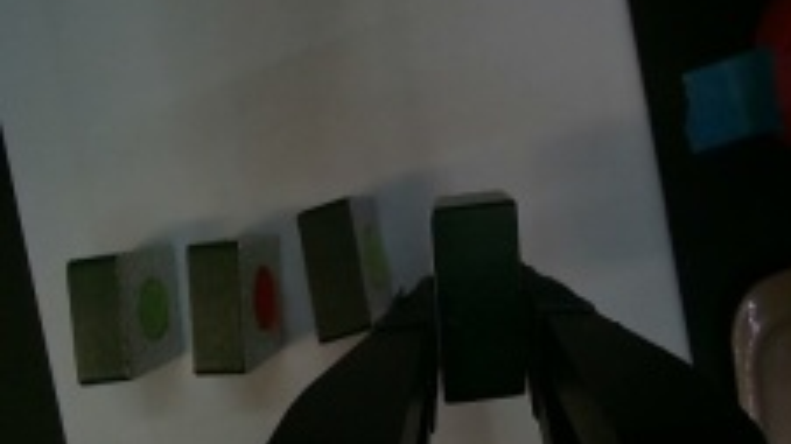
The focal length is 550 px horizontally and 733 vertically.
Prompt: Looking at the dark block seen at (x=474, y=235), how wide is it? (in millimeters) Reply in plain English.
Response: Looks like 18 mm.

Prompt: If I'm looking through this camera, how far away is the dark block seen at (x=474, y=235)? (in millimeters) Reply in plain English.
Response: Close to 120 mm.

